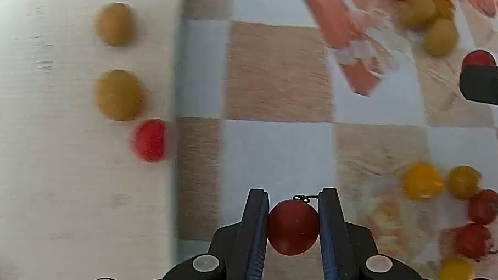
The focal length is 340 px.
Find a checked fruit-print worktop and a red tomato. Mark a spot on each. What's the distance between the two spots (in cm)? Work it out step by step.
Checked fruit-print worktop: at (280, 71), depth ≈ 20.0 cm
Red tomato: at (150, 140), depth ≈ 15.2 cm
Difference in the image plane ≈ 7.1 cm
Depth difference = 20.0 - 15.2 = 4.8 cm
Distance = sqrt(difference in the image plane^2 + depth difference^2) = sqrt(7.1^2 + 4.8^2) = 8.6 cm
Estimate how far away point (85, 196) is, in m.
0.147
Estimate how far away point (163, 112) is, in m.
0.174
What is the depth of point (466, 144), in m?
0.207
